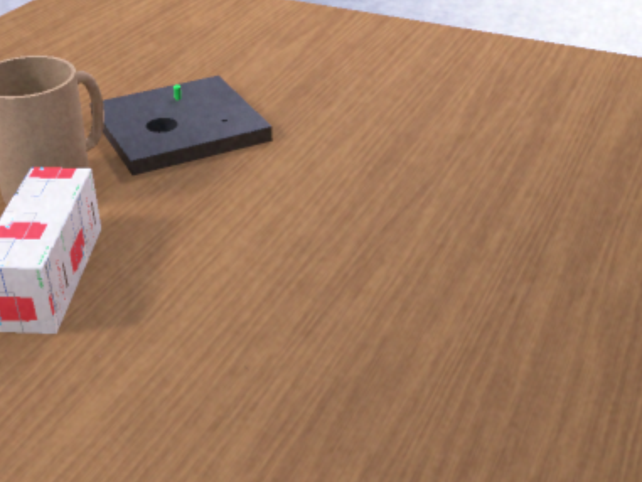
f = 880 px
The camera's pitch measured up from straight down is 55 degrees.
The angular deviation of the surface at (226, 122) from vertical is 90 degrees.
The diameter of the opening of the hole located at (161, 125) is 29 mm.
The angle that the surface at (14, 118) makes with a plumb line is 1 degree.
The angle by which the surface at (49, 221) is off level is 0 degrees.
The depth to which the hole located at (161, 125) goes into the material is 14 mm.
